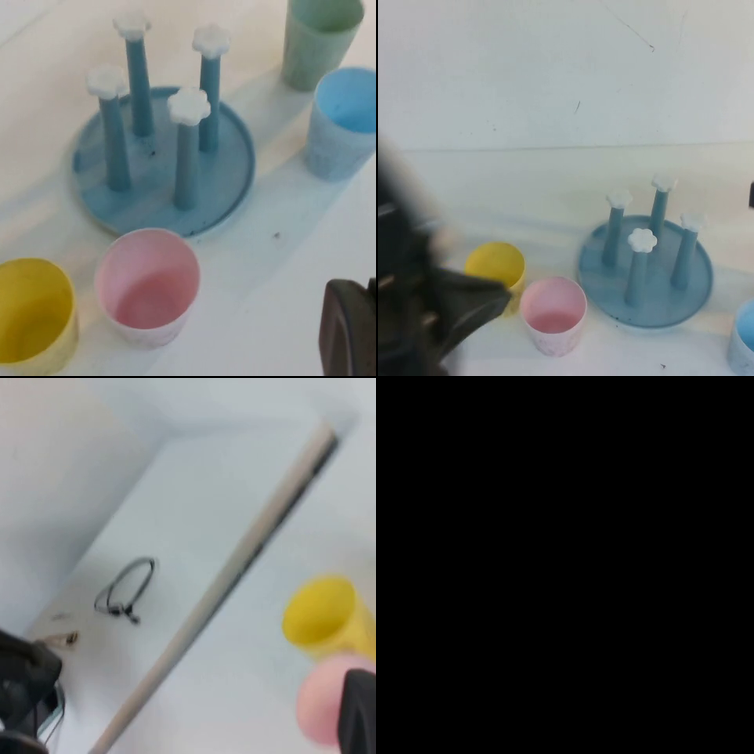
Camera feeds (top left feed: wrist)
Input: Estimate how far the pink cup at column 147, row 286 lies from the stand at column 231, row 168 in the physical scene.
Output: 0.155 m
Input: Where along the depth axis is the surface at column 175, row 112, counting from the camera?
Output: 0.350 m
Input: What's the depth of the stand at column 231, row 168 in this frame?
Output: 0.493 m
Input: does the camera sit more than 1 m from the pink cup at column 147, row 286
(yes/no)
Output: no
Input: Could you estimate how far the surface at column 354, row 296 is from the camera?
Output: 0.100 m
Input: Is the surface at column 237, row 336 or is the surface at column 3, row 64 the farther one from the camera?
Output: the surface at column 3, row 64
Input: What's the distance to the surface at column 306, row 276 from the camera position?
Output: 0.435 m
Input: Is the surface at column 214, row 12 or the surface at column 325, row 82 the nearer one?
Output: the surface at column 325, row 82
